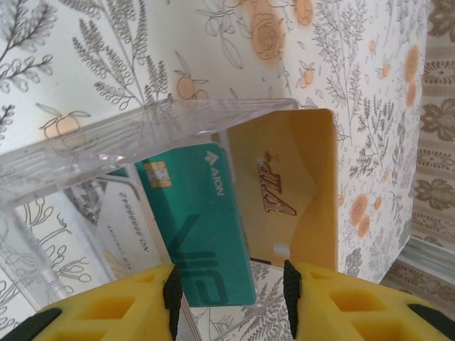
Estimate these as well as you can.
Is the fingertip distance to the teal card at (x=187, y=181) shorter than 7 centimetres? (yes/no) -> Yes
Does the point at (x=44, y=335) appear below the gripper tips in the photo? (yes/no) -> Yes
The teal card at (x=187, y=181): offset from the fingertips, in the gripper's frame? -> 1.7 centimetres left; 2.4 centimetres up; 2.2 centimetres forward
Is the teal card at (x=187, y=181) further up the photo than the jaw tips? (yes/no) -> Yes
